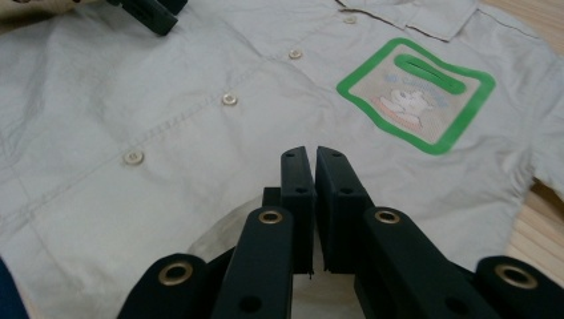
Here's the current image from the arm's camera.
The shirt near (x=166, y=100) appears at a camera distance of 213 millimetres.
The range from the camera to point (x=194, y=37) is 258 millimetres.
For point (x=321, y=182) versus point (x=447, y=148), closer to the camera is point (x=321, y=182).
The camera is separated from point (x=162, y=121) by 202 millimetres.
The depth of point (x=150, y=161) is 183 millimetres.
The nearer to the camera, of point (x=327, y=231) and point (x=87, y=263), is point (x=327, y=231).
